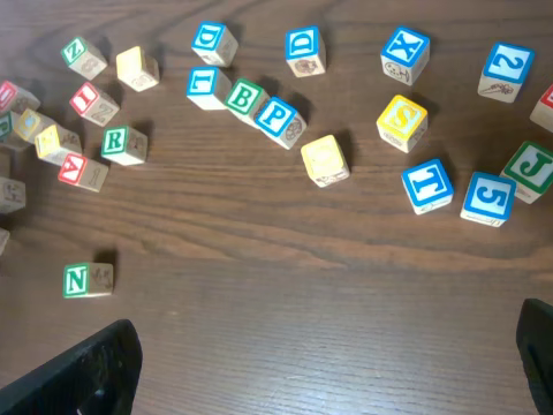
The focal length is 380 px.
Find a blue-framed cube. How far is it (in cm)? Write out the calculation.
Position in the image: (426, 182)
Edges: (408, 194), (449, 178)
Apparent size = sqrt((449 - 408)^2 + (194 - 178)^2) = 44 px
Real size ≈ 3.2 cm
Distance from the camera = focal length * real size / apparent size = 380 * 3.2 / 44 = 27.6 cm
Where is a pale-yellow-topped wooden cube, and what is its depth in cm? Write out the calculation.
Position in the image: (137, 67)
Edges: (124, 82), (150, 56)
Apparent size = sqrt((150 - 124)^2 + (82 - 56)^2) = 37 px
Real size ≈ 3.9 cm
Distance from the camera = focal length * real size / apparent size = 380 * 3.9 / 37 = 40.1 cm
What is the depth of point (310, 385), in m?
0.298
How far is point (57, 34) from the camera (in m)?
0.478
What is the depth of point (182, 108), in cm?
39.4
